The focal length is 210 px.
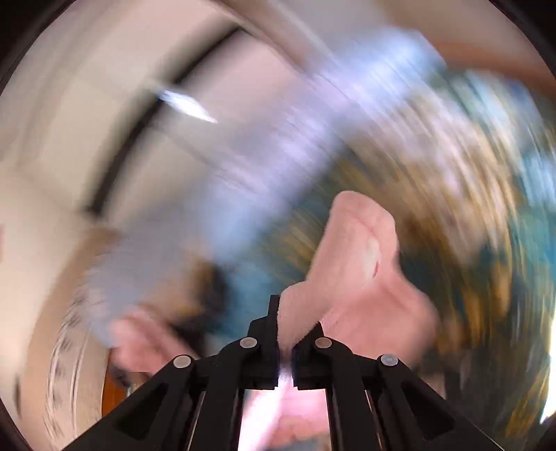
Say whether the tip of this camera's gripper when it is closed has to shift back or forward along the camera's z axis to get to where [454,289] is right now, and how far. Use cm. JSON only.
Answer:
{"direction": "forward", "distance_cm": 4.3}

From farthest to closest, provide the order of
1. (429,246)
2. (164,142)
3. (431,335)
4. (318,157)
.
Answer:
(164,142) > (318,157) > (429,246) > (431,335)

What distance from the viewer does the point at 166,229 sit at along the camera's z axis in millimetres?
921

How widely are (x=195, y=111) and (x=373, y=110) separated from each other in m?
1.268

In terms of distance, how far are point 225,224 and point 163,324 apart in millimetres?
317

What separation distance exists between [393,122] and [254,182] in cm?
40.1

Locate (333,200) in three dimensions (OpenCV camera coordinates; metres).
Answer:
(0.100, -0.083, 0.398)

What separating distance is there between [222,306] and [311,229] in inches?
9.60

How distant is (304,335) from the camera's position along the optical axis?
0.287ft

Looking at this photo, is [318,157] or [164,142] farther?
[164,142]

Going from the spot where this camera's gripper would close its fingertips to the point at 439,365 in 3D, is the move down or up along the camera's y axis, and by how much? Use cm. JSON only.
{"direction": "down", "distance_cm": 8.7}

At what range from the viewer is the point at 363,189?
35.4cm

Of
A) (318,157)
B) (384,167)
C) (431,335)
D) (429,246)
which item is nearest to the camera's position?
(431,335)

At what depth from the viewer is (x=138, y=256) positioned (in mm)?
812

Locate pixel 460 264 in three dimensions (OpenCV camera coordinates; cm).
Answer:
(20.5, 2.4, 17.8)

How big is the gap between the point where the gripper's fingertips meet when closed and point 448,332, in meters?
0.182

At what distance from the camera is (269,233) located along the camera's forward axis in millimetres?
493

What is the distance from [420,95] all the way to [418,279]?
48.3 centimetres

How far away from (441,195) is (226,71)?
1.485 m

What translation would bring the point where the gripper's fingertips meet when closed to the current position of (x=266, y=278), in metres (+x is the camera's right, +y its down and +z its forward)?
(-0.030, 0.033, 0.288)

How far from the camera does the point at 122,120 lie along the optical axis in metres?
1.043

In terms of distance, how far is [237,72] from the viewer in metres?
1.053

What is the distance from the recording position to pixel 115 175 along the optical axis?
1.268m

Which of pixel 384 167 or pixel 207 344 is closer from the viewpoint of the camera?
pixel 384 167

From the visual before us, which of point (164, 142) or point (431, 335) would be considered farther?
point (164, 142)

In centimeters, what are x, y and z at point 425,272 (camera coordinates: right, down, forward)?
(17.1, 3.5, 20.9)

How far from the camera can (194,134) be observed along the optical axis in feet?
4.179
